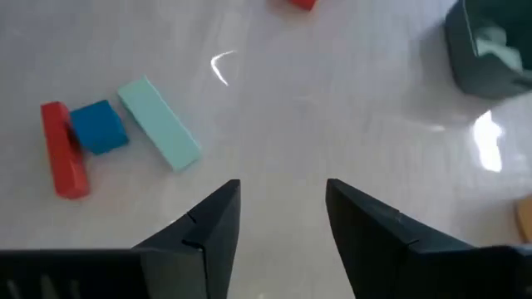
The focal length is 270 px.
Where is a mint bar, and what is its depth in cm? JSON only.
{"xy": [158, 123], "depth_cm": 23.3}
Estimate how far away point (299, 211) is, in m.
0.25
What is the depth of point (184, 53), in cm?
27.2
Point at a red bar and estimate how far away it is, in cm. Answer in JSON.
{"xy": [64, 149], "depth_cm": 20.0}
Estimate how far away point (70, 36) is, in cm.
25.4
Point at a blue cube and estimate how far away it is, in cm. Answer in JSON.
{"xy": [98, 125], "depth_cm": 20.7}
